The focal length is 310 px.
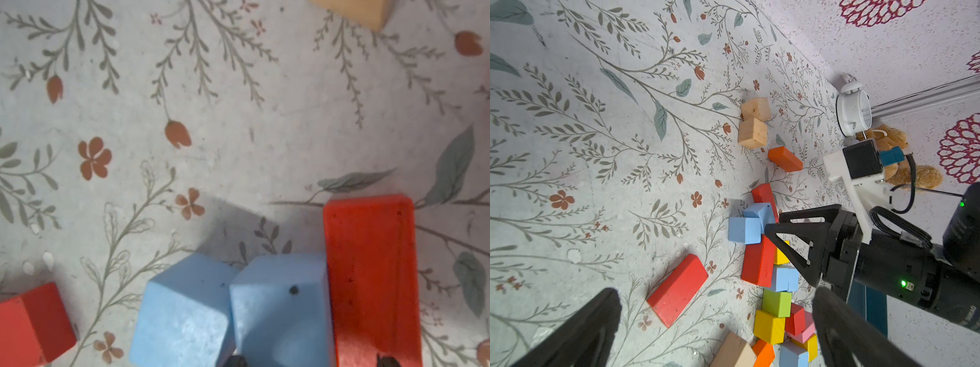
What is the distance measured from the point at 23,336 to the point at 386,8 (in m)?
0.181

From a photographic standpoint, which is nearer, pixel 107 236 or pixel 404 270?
pixel 404 270

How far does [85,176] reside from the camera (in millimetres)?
150

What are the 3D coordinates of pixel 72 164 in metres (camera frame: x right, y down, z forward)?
(-0.071, -0.007, 0.151)

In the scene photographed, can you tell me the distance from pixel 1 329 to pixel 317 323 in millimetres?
136

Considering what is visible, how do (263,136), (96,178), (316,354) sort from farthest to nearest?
(96,178)
(263,136)
(316,354)

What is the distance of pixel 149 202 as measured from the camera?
140 mm

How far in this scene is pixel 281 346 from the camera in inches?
3.63

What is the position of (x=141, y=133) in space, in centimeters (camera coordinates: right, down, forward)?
(-4.0, -1.9, 13.9)

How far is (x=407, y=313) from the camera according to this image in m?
0.091

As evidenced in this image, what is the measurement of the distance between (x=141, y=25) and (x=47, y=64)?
46 millimetres

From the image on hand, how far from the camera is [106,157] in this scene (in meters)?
0.145

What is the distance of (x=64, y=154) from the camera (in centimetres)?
15.2

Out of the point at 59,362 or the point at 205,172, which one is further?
the point at 59,362

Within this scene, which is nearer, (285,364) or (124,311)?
(285,364)

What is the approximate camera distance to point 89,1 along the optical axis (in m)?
0.142

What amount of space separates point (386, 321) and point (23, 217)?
161mm

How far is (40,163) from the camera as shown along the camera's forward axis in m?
0.157

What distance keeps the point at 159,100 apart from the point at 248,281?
0.256 feet

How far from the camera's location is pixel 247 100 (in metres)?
0.122

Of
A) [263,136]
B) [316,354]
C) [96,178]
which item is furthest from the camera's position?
[96,178]

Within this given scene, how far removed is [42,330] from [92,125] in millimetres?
83

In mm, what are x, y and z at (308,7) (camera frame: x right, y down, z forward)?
(23, -59, 111)
